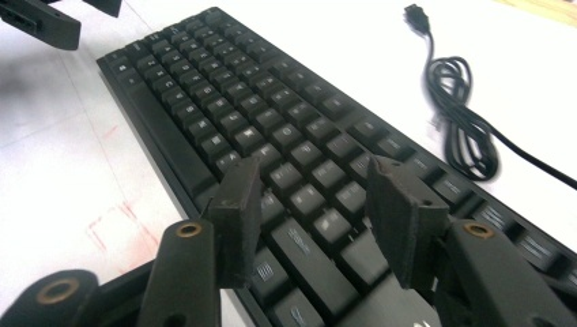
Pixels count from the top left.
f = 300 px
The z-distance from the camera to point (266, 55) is 233 millimetres.
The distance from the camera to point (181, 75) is 229 millimetres.
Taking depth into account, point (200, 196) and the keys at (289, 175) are 50 millimetres apart.
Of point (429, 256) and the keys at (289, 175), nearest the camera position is point (429, 256).
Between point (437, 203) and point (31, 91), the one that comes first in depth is point (437, 203).
